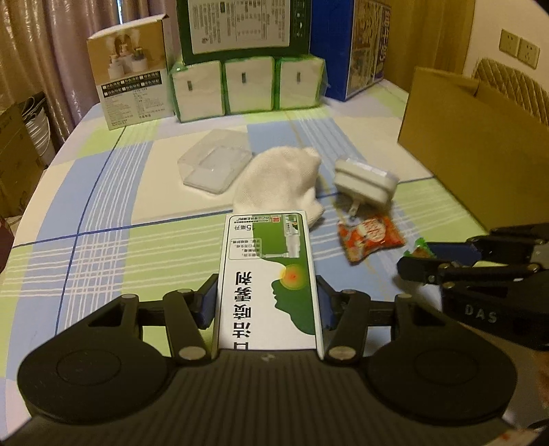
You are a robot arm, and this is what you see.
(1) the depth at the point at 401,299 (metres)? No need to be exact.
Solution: 0.09 metres
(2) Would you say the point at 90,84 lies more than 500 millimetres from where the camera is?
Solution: Yes
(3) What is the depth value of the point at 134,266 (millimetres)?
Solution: 210 millimetres
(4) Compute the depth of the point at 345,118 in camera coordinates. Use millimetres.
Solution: 403 millimetres
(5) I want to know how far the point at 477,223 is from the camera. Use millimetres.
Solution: 244 millimetres
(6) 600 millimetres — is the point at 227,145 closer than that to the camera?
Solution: Yes
